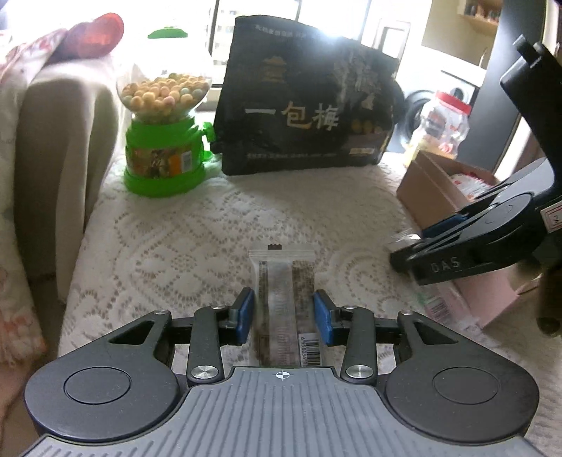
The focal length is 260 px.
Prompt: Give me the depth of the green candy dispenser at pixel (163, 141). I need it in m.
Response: 0.197

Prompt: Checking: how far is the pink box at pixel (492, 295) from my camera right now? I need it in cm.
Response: 17.0

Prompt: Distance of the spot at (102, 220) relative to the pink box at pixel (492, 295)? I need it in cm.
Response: 33.8

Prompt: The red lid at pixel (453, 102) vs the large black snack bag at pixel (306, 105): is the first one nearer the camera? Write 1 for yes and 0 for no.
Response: 0

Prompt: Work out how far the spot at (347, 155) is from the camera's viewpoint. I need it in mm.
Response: 314

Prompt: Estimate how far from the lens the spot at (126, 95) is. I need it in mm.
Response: 167

